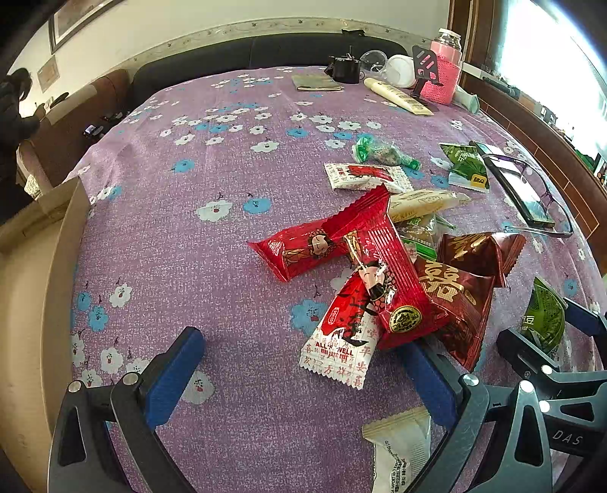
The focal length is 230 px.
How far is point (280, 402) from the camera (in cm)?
9.6
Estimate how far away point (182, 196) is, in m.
0.174
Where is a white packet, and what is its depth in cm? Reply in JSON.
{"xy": [351, 177], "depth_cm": 16.7}
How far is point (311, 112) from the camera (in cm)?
26.0
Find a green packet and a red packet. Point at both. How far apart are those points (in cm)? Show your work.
Green packet: at (469, 171), depth ~ 17.7 cm
Red packet: at (296, 248), depth ~ 12.2 cm
Offset across the image ~ 19.2 cm
Depth offset = 17.7 - 12.2 = 5.5 cm
Total distance = sqrt(offset across the image**2 + depth offset**2) = sqrt(19.2**2 + 5.5**2) = 20.0 cm
